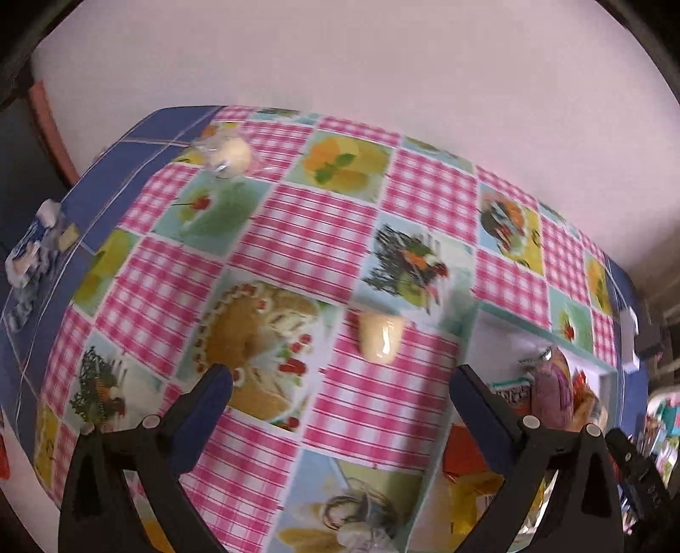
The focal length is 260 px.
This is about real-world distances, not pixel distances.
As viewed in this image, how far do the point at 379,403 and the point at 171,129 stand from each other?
1.808 feet

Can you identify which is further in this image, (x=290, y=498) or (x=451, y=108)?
(x=451, y=108)

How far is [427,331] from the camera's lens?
8.96 inches

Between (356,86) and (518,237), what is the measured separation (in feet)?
1.05

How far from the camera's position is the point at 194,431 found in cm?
6.8

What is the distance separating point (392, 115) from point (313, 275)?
0.29 meters

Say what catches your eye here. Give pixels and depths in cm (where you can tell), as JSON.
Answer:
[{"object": "small yellow jelly cup", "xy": [379, 340], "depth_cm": 19.8}, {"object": "clear-wrapped round snack", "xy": [230, 155]}]

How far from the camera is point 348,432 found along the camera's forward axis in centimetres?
18.4

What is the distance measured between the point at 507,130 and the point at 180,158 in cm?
49.0

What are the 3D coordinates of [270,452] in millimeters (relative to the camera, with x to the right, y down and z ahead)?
(-53, 124, 170)

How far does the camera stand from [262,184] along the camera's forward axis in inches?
11.32

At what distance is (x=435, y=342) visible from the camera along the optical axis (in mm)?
224

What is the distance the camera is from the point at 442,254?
0.875 feet

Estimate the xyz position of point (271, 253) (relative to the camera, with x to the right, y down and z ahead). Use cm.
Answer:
(-6.5, -3.7, 24.6)

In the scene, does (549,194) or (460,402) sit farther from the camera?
(549,194)

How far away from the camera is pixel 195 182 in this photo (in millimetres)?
282

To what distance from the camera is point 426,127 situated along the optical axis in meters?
0.32

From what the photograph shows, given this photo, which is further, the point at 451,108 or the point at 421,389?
the point at 451,108
